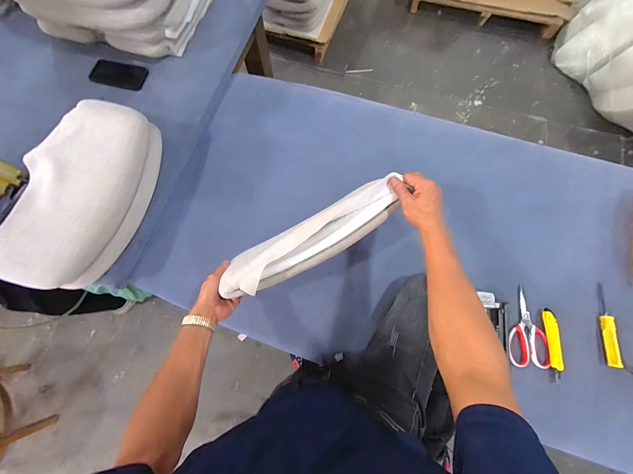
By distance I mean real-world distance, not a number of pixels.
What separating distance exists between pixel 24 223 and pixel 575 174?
1.353 metres

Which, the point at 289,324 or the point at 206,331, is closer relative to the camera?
the point at 206,331

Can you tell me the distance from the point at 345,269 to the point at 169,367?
42.1cm

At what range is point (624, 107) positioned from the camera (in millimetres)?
1455

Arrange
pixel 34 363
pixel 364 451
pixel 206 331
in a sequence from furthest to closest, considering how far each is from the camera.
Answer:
1. pixel 34 363
2. pixel 206 331
3. pixel 364 451

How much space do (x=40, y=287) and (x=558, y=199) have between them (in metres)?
1.245

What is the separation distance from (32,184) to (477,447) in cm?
95.1

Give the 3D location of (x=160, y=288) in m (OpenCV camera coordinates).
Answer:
(-0.405, 0.133, 0.698)

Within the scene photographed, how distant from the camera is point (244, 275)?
0.498 metres

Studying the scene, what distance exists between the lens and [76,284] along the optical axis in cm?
59.7

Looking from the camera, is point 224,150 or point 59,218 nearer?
point 59,218

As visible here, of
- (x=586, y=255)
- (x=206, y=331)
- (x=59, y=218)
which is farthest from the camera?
(x=586, y=255)

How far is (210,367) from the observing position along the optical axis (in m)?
1.347

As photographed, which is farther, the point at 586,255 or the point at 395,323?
the point at 586,255

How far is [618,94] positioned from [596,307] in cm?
158.7

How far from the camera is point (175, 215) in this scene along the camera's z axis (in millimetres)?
741

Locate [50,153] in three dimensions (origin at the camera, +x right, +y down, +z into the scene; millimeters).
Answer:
(-602, -189, 609)

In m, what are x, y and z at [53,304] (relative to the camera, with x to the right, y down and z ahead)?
(-1.062, 0.273, 1.083)

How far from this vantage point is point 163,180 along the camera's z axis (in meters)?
0.737

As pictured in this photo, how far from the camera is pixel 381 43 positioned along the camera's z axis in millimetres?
1839

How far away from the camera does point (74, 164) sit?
0.602 m

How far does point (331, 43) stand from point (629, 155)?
194.2 cm

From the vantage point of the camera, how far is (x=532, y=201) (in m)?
0.722
